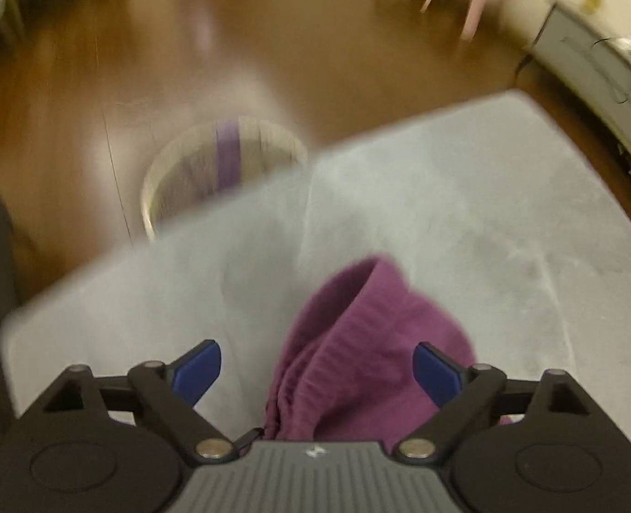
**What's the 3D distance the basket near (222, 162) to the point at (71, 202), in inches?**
24.9

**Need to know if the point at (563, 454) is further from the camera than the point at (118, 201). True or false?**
false

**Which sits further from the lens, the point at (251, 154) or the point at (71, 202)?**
point at (71, 202)

